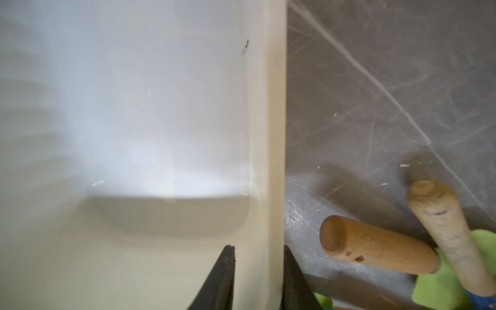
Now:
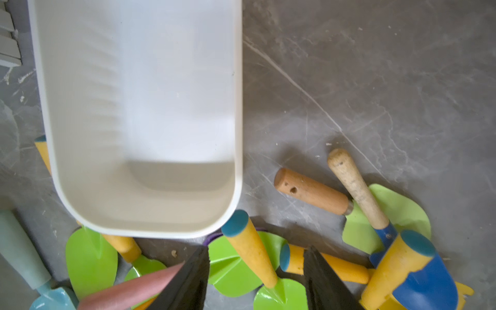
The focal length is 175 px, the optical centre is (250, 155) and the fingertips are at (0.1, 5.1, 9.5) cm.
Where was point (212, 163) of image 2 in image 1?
[219, 198]
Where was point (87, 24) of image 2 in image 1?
out of view
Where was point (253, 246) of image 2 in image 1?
out of view
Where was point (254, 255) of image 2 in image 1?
out of view
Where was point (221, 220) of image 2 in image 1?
out of view
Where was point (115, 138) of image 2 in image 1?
[63, 168]
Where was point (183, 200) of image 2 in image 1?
[179, 254]
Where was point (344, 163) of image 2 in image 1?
[449, 212]
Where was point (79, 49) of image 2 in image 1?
out of view
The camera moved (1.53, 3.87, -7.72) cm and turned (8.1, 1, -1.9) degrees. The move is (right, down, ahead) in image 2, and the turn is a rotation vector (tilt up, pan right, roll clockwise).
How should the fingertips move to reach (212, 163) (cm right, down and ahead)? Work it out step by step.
Same point in image 1: (219, 198)
Lens distortion: small
Corrected for the turn = (219, 198) rotated by (-8.1, -1, 1.9) degrees = (212, 224)
Disparity in y = 224 - 163 = 61 px
Pixels from centre = 224 - 155 = 69 px
Depth = (focal length · move down - pixels from centre · move ahead) / disparity = (175 · 3.87 - 69 · (-7.72)) / 61 = (677.25 - (-532.68)) / 61 = 1209.93 / 61 = 19.8 cm
Right of the camera = (x - centre x) · depth / focal length = (212 - 250) · 19.8 / 175 = -4.3 cm
Down from the camera = (y - centre y) · depth / focal length = (163 - 155) · 19.8 / 175 = 0.9 cm
Offset = (right, down, depth) - fingertips = (-4.3, 0.9, 19.8) - (0.1, 5.1, 9.5) = (-4.4, -4.2, 10.3) cm
If I closed now, would that point be between the fingertips? no
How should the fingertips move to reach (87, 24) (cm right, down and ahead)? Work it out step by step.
Same point in image 1: out of view, so can't triangulate
Depth ≈ 16.1 cm
Right of the camera ≈ -15.2 cm
Down from the camera ≈ -11.3 cm
Offset = (right, down, depth) - fingertips = (-15.2, -11.3, 16.1) - (0.1, 5.1, 9.5) = (-15.3, -16.4, 6.6) cm
If I closed now, would that point be between the fingertips? no
